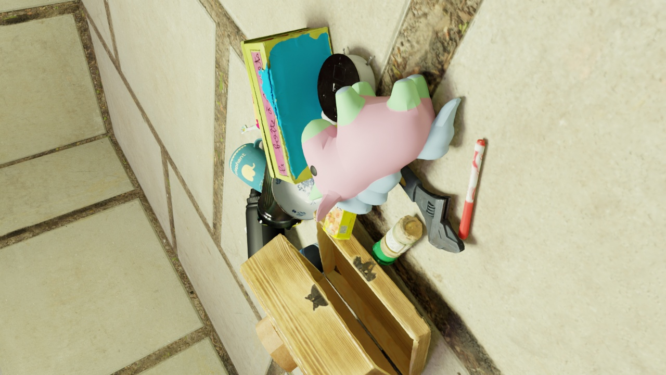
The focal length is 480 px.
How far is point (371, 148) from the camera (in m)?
0.543
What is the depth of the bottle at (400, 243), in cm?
72.3
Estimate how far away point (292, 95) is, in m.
0.705
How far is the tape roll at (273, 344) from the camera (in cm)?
76.9
